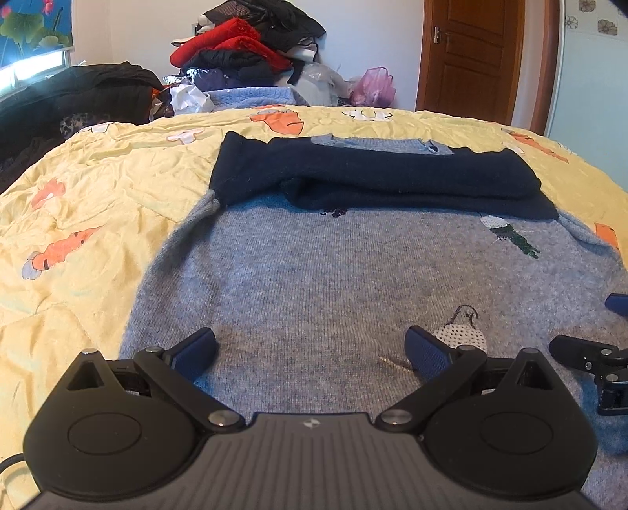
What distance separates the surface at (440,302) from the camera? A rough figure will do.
Around 16 cm
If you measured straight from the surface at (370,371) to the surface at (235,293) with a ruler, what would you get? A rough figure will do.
Around 9 cm
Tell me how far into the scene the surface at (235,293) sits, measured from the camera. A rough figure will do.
Around 16 cm
